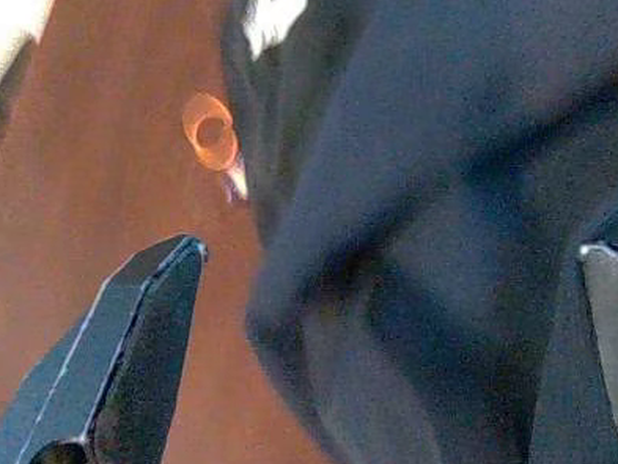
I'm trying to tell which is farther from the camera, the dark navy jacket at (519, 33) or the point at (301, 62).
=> the point at (301, 62)
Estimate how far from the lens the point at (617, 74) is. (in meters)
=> 0.100 m
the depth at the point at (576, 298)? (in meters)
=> 0.106 m
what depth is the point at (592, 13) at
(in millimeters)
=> 103 mm
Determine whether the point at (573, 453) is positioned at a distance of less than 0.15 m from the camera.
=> yes
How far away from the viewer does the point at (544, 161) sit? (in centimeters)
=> 11.3 cm
